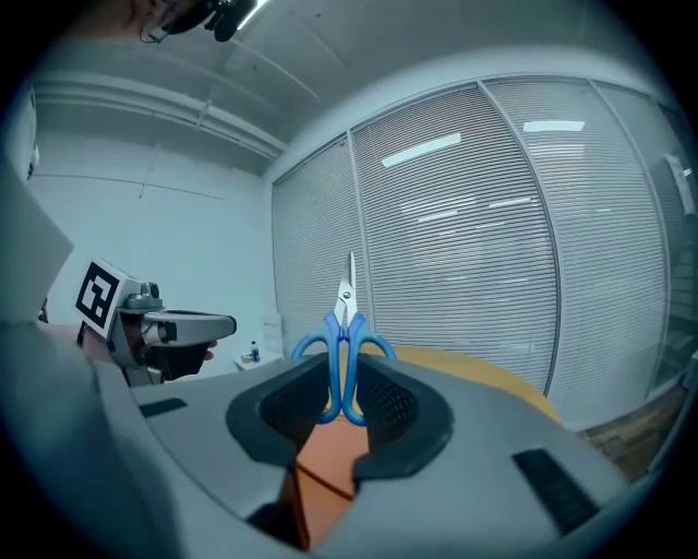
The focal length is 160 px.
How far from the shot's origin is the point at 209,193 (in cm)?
134.9

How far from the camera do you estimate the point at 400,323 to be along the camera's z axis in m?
0.961

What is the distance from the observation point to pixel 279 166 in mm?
1682

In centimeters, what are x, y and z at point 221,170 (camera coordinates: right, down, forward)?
(-148.1, -123.5, 144.1)

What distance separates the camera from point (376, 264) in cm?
104.6

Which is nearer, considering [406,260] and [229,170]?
[406,260]

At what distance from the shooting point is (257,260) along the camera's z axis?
179.5 centimetres

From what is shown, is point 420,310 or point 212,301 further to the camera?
point 212,301

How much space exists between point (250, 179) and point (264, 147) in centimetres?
43.9

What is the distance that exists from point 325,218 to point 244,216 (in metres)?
1.130

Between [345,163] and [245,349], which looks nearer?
[345,163]

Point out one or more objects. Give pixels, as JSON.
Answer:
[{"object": "scissors", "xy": [346, 340]}, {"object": "box", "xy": [328, 449]}]

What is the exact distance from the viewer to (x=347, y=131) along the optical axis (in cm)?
114.7

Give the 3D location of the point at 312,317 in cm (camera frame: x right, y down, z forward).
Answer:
(-31.3, 34.9, 137.5)

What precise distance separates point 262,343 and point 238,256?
102.7cm

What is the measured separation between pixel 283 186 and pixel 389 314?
172.6cm

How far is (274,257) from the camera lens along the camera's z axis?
1.688 metres

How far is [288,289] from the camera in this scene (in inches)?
61.10
